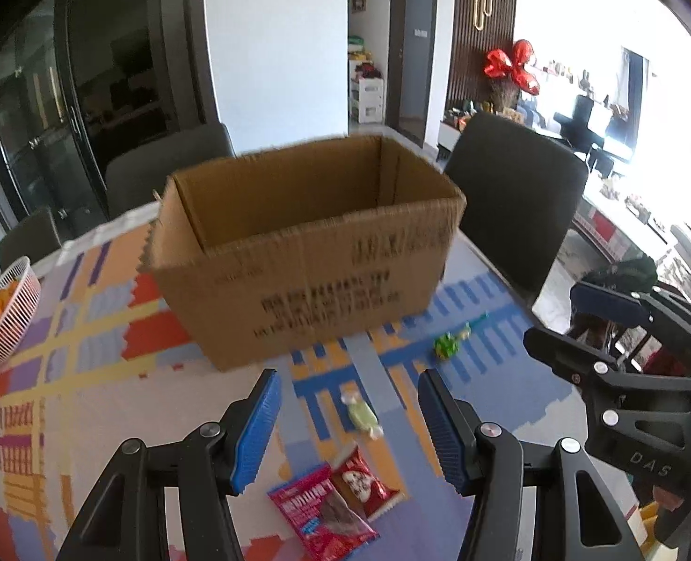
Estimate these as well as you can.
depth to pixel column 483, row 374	0.257 m
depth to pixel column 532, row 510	0.153 m
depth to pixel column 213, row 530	0.038 m
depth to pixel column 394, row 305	0.272 m
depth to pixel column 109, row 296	0.339 m
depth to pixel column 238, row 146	1.183 m
